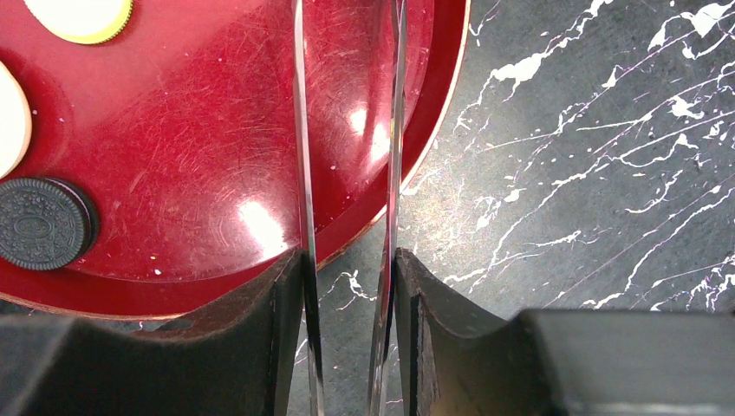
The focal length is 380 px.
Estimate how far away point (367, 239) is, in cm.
20.8
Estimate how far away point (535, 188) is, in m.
0.212
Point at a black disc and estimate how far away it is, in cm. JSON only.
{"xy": [47, 227], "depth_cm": 17.6}
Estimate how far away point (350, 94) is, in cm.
19.0
